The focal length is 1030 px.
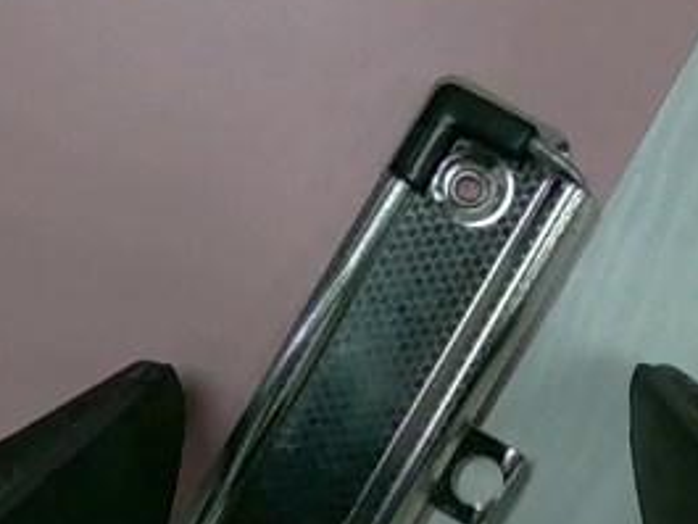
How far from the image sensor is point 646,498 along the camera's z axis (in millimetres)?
133

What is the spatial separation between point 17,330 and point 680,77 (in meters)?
0.106

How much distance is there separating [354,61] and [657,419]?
0.069 m

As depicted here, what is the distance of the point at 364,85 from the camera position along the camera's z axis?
0.155 metres

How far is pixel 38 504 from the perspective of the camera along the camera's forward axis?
9.9 centimetres

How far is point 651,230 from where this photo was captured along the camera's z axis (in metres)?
0.149

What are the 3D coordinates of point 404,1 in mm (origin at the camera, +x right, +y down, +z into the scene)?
(8, -39, 154)

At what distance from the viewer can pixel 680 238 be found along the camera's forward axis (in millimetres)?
148

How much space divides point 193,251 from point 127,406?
36mm

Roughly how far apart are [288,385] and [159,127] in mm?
44

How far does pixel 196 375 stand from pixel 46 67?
0.052 metres

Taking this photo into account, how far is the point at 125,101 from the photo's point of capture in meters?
0.159

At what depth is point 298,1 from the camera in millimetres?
156

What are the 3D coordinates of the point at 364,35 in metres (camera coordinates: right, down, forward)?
(0.003, -0.034, 0.155)

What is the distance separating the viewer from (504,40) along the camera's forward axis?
15.2 cm

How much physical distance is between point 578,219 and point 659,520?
4.6 cm

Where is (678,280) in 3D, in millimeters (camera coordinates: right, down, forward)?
(49, 3, 148)

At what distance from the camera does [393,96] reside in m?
0.154
